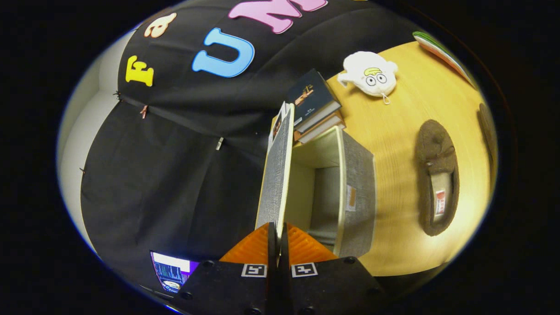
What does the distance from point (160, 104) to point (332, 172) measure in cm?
125.8

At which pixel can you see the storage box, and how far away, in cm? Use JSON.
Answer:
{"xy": [360, 194], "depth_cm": 22.8}

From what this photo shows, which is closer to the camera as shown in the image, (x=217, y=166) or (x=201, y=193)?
(x=201, y=193)

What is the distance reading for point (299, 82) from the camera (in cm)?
55.7

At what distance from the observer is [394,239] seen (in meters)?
0.206

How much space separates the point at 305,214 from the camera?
0.401 metres

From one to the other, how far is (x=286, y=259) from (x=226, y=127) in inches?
45.93

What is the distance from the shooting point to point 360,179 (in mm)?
240

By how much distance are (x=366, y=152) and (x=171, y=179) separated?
1128 mm

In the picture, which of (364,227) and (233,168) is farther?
(233,168)

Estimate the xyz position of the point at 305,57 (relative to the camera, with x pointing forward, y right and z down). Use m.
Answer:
(0.575, 0.123, -0.562)

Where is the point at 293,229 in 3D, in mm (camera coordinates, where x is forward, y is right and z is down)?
(123, 12, 75)

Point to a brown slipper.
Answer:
[435,177]

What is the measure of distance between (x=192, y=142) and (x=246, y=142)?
45.2cm

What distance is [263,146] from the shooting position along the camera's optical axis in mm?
1250

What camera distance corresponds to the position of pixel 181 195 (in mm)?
864

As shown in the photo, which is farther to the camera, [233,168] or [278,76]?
[233,168]

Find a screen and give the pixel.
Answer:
(171,270)

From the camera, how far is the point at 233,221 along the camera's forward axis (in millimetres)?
1006

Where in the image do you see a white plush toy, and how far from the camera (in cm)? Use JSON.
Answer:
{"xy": [369, 74], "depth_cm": 29.8}

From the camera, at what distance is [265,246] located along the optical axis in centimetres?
9.2

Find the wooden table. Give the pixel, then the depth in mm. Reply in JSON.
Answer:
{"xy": [394, 143], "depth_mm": 295}
